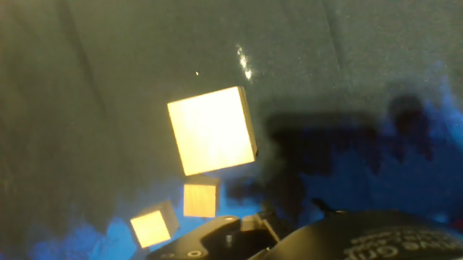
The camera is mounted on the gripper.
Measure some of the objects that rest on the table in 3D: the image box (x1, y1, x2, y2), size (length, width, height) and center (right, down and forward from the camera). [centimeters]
1. wooden block: [130, 200, 179, 248]; [3.5, 3.3, 2.9]; [-7.1, 8.7, 31.6] cm

